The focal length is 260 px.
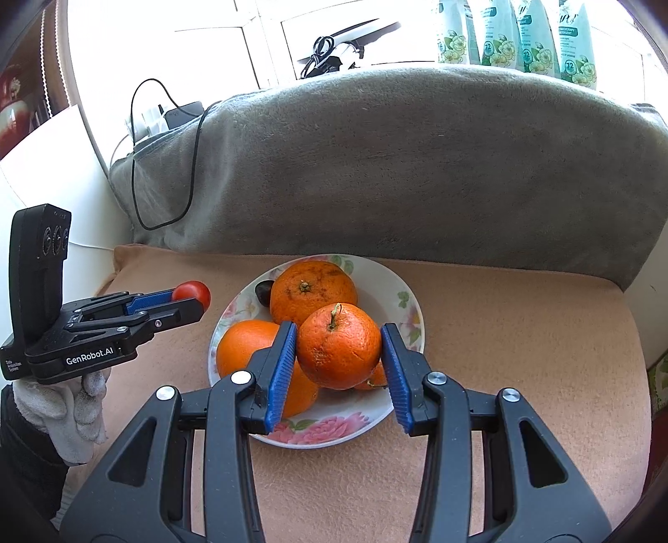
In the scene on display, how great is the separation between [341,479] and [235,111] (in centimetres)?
30.5

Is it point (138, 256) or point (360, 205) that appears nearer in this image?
point (360, 205)

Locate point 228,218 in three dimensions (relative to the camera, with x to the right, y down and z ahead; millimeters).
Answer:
(-115, -49, 255)

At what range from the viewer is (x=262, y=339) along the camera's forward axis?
150 millimetres

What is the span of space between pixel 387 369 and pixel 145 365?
0.30 metres

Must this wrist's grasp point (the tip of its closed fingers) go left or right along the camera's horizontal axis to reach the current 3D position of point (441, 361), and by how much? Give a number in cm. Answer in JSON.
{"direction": "right", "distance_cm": 8.1}

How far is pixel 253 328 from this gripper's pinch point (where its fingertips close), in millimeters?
62

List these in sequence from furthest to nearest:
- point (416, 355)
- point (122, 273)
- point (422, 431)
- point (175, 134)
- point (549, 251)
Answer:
point (122, 273)
point (175, 134)
point (549, 251)
point (416, 355)
point (422, 431)

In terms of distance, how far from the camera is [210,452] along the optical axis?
0.04 m

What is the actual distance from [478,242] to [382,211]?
0.09m

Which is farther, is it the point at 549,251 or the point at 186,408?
the point at 549,251

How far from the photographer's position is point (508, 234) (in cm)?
18.5

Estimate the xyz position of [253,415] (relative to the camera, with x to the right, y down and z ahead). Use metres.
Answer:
(-0.024, 0.043, 0.062)

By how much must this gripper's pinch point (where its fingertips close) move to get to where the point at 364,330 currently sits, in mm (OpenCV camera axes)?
(11, -8, -23)

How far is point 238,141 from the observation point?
19.8 centimetres

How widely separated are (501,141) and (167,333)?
0.39 m

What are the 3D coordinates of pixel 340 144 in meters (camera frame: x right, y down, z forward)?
(0.004, -0.090, 0.179)

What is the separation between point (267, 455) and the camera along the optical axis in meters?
0.15

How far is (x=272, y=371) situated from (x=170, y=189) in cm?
30.3

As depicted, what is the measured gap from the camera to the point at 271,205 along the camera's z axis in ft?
0.77

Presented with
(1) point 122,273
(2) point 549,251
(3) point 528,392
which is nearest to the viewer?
(3) point 528,392

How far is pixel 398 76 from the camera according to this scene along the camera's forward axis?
137mm

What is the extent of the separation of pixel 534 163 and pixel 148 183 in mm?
433

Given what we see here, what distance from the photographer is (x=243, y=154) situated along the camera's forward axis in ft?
0.66

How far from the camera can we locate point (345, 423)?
141 millimetres

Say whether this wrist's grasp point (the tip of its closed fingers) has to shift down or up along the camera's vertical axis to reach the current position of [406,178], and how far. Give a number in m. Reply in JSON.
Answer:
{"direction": "up", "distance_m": 0.102}

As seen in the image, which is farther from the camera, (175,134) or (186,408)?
(175,134)
